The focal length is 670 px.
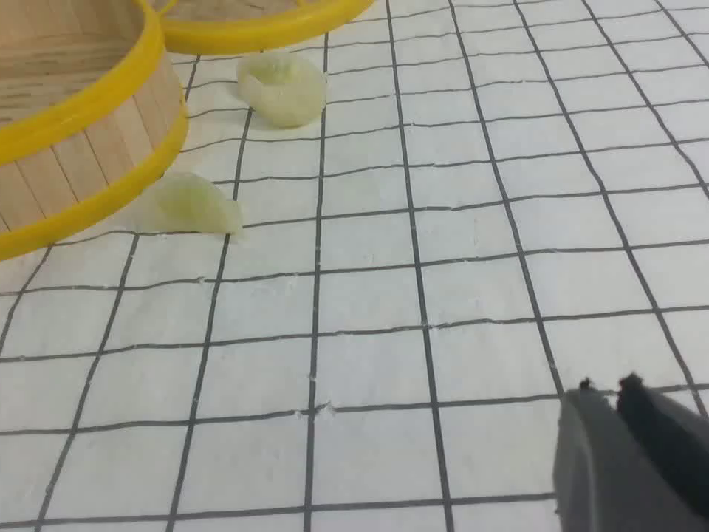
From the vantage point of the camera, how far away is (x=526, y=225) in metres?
0.342

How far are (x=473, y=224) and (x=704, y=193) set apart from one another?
11.8cm

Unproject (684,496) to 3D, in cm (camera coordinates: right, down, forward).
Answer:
(4.1, 2.9, 8.3)

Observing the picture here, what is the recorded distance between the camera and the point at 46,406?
0.946ft

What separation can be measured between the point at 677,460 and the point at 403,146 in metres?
0.335

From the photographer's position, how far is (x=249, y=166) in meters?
0.409

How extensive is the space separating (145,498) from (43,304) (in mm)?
133

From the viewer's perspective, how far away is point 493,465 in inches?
9.73

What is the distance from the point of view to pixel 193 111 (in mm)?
468

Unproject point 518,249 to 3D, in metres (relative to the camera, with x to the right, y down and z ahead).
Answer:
(0.080, -0.008, 0.330)

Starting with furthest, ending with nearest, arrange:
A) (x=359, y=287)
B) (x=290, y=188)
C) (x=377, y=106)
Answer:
(x=377, y=106) > (x=290, y=188) > (x=359, y=287)

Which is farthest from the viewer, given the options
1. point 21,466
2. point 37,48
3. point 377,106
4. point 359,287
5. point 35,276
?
point 37,48

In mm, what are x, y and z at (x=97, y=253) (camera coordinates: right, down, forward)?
(-139, -7, 361)

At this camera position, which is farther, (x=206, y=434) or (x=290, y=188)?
(x=290, y=188)

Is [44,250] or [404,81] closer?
[44,250]

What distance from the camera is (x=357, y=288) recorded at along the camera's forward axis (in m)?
0.322

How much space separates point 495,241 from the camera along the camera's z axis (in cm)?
33.6

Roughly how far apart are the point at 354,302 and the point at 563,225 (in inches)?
4.49

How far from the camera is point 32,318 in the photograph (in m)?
0.330

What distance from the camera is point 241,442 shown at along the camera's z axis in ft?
0.870

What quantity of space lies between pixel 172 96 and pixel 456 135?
0.594ft

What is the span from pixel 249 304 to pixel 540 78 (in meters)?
0.259

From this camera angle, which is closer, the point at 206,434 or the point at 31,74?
the point at 206,434
